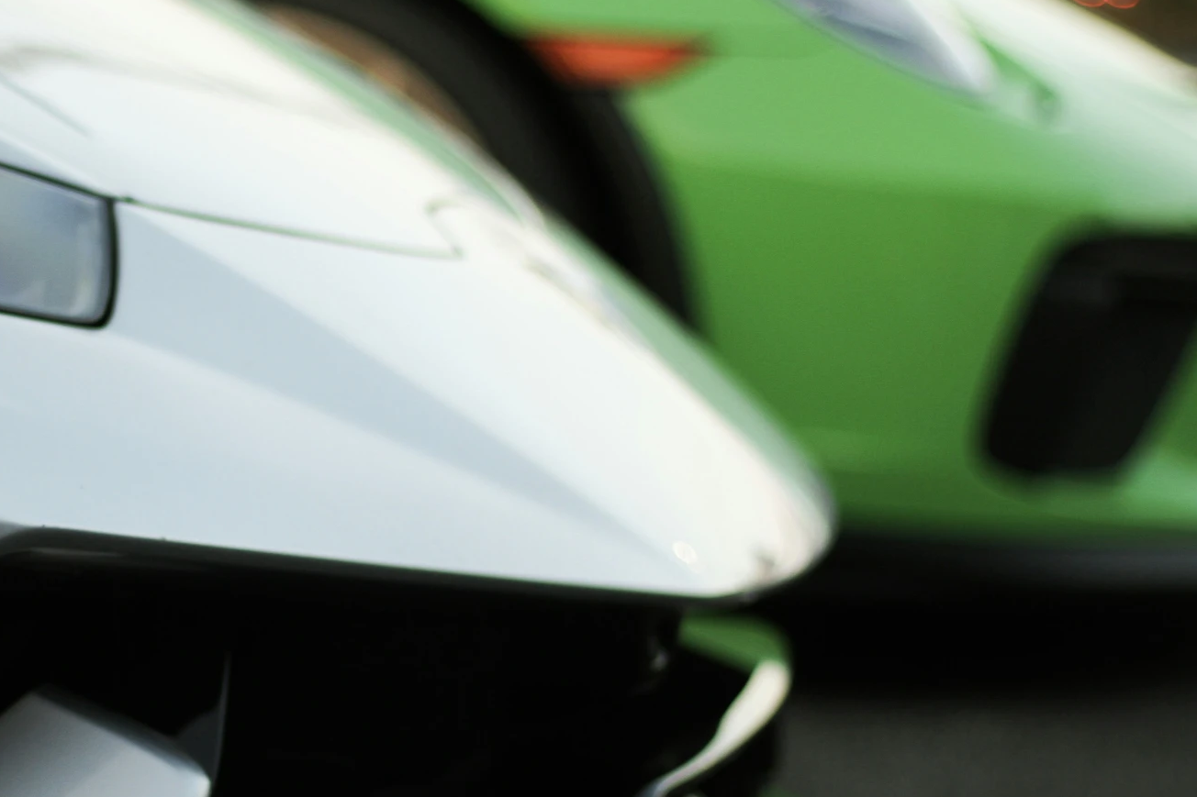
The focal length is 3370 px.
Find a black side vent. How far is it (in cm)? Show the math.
Position in the image: (1101, 352)
Endpoints: (1012, 469), (1187, 240)
Size in pixels = sqrt((1187 - 1012)**2 + (469 - 240)**2) = 288 px
Real size ~ 23.1 cm
Depth = focal length * real size / size in pixels = 3370 * 23.1 / 288 = 270.3 cm
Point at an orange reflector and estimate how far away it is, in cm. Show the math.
Position in the image: (613, 59)
Endpoints: (537, 57), (695, 59)
Size in pixels = sqrt((695 - 537)**2 + (59 - 57)**2) = 158 px
Real size ~ 12.7 cm
Depth = focal length * real size / size in pixels = 3370 * 12.7 / 158 = 270.9 cm
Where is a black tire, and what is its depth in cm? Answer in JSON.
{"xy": [470, 81], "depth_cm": 275.2}
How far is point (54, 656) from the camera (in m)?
1.75
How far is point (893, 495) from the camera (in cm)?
272.6
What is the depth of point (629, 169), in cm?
271.8
